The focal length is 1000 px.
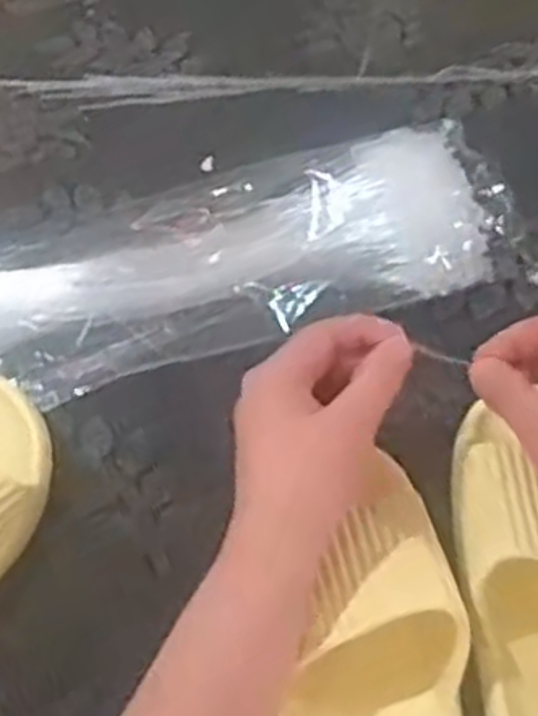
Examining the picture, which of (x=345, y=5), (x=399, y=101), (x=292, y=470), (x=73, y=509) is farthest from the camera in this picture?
(x=345, y=5)

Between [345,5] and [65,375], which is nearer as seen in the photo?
[65,375]

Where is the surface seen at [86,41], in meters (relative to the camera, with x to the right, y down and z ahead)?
(-0.139, -0.241, 0.749)

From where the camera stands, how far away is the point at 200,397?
0.565 m

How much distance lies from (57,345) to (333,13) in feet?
1.162

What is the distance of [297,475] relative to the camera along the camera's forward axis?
448 millimetres

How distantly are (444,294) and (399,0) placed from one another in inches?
11.51

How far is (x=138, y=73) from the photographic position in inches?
28.34

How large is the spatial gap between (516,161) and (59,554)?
1.222ft

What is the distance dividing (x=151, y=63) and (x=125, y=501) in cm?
34.3

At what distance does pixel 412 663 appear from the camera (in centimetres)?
46.4

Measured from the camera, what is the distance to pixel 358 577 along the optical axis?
45.3 centimetres

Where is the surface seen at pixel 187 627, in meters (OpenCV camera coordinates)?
(-0.034, 0.112, 0.428)

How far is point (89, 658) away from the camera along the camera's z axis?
507mm

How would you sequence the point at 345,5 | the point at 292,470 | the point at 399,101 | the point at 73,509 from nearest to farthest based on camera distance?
the point at 292,470
the point at 73,509
the point at 399,101
the point at 345,5

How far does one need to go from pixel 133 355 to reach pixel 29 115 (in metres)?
0.232

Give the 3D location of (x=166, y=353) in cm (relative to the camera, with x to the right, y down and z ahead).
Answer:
(-5.9, -0.3, 57.7)

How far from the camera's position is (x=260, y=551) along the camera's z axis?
1.443 feet

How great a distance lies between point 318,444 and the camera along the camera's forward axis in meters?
0.453

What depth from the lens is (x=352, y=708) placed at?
463 mm

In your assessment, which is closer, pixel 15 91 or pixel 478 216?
pixel 478 216

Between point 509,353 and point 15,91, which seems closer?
point 509,353

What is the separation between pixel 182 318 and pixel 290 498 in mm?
179
